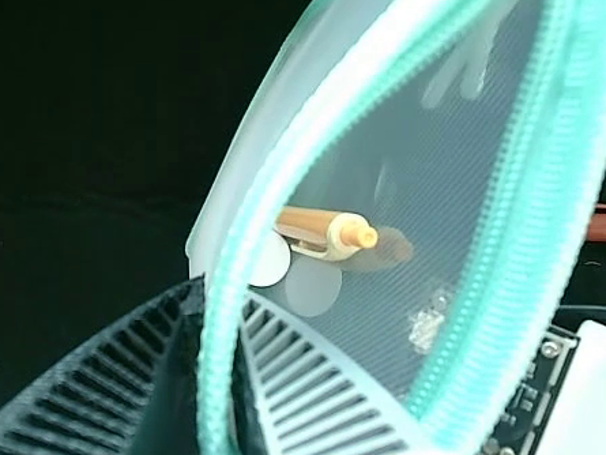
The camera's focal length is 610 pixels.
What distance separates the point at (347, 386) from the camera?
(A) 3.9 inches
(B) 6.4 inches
A
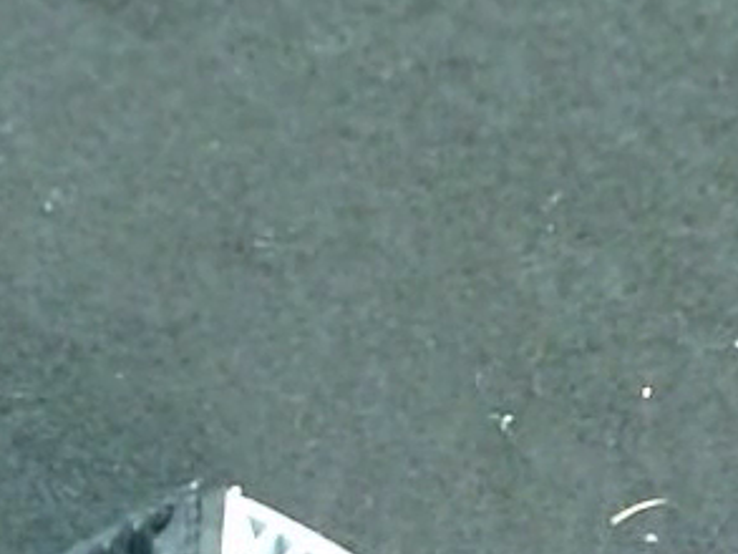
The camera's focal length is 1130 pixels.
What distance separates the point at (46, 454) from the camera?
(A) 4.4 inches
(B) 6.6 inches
B
